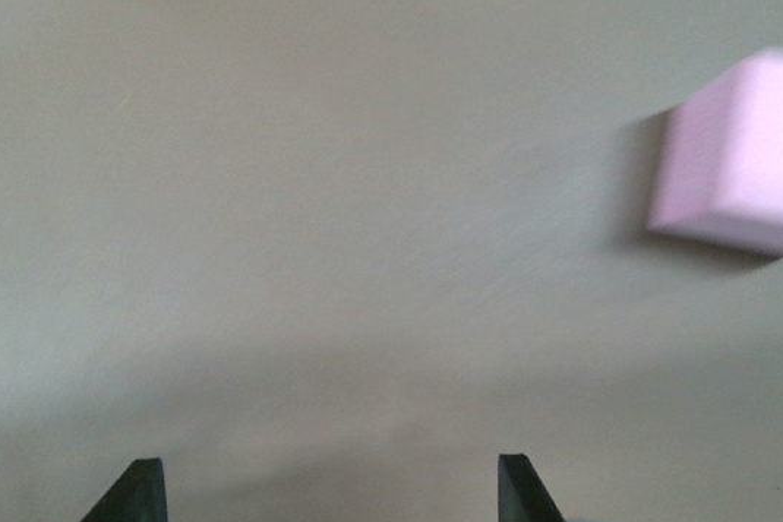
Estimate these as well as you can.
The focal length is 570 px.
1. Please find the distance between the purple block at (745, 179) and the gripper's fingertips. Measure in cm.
17.5 cm.
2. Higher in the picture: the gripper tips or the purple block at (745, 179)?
The purple block at (745, 179).
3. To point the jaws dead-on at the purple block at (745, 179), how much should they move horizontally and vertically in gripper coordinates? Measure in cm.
Right by 14.6 cm; up by 8.3 cm.
